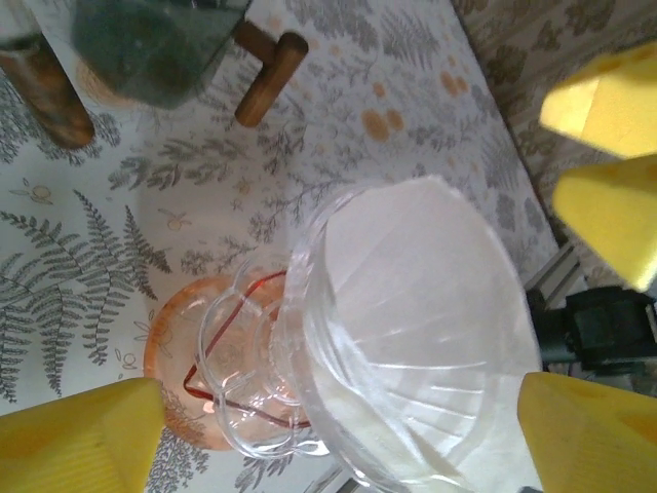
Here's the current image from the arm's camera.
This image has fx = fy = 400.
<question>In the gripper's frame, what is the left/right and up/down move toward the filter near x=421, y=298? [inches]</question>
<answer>Right by 1.4 in, down by 1.0 in</answer>
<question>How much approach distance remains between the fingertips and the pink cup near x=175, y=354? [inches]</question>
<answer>Approximately 4.7 in</answer>
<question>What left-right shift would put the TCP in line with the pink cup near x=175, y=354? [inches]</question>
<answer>Left by 3.8 in</answer>
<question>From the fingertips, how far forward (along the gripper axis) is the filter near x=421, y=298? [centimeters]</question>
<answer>Approximately 7.8 cm</answer>
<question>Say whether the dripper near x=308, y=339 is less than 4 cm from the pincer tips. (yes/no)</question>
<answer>Yes</answer>
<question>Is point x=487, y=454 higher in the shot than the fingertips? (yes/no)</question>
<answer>No</answer>
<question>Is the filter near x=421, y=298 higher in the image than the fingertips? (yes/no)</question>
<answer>Yes</answer>
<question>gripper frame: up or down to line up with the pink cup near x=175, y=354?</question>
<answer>Down</answer>
